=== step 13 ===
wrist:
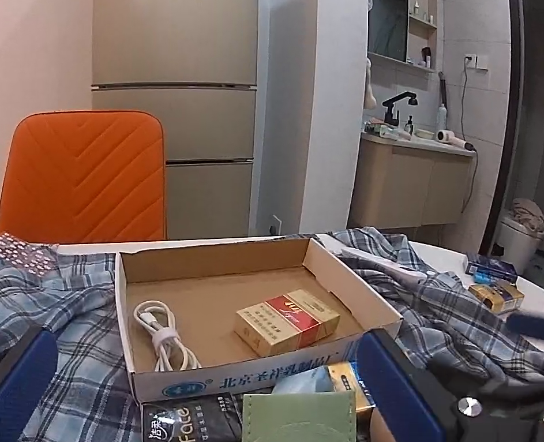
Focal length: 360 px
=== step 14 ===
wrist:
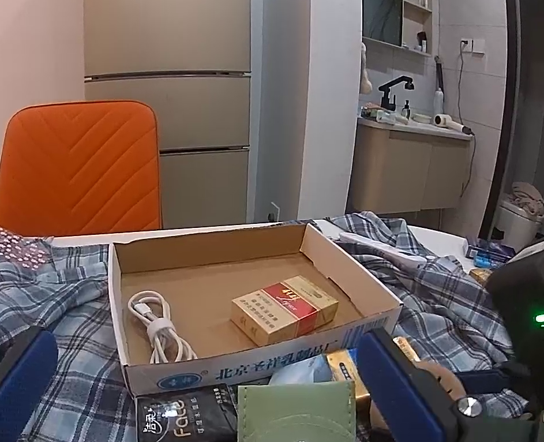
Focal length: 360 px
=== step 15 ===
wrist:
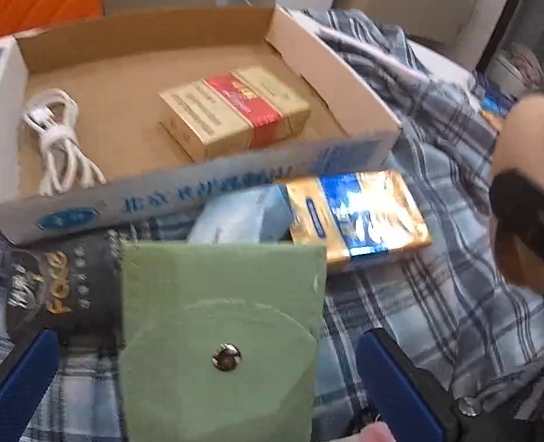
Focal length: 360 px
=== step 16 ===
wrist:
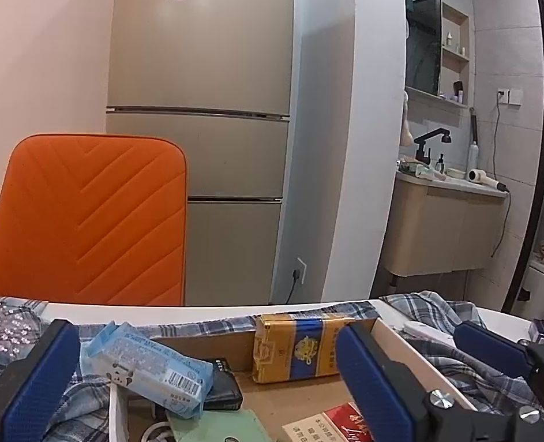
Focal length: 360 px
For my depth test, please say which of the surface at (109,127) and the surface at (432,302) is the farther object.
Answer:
the surface at (109,127)
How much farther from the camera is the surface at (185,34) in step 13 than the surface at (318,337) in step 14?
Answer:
679 mm
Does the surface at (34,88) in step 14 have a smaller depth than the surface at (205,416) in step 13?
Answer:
no
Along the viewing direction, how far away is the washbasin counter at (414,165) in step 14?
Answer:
1553 mm
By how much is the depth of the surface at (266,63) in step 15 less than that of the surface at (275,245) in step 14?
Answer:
141 mm
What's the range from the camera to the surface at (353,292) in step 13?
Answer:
371 mm
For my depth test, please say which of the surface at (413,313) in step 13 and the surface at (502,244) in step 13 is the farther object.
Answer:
the surface at (502,244) in step 13
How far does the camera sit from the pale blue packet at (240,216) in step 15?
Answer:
149 mm
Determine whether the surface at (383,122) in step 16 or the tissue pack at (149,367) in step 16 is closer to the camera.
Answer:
the tissue pack at (149,367) in step 16
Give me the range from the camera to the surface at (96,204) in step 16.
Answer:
504 mm
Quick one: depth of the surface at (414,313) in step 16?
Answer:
423 mm
